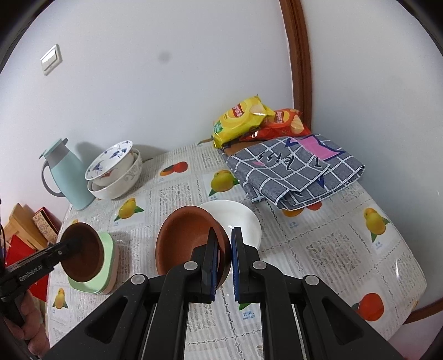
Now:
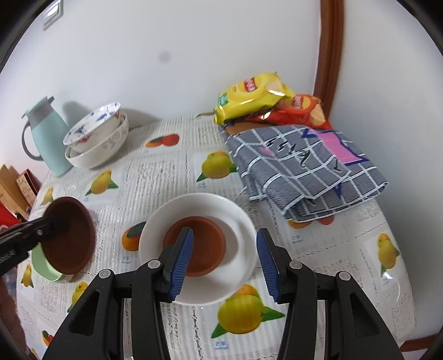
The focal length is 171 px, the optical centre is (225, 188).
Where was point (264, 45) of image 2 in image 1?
[243, 72]
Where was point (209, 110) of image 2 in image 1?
[208, 137]
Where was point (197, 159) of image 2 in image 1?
[206, 179]
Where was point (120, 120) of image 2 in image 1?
[133, 155]
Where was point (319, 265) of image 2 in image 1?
[314, 240]
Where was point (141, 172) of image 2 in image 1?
[161, 195]
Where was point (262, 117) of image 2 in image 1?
[252, 135]
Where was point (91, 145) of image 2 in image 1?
[114, 178]
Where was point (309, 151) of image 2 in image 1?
[293, 156]
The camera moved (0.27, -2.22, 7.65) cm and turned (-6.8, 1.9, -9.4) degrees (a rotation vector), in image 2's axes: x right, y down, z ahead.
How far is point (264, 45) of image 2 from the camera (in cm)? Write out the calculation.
Same point in image 1: (243, 72)
Lens distortion: too large to triangulate
Depth by eye ≈ 33.6 cm
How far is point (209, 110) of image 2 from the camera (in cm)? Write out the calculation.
Same point in image 1: (208, 137)
Lens distortion: too large to triangulate
Depth by eye ≈ 46.0 cm
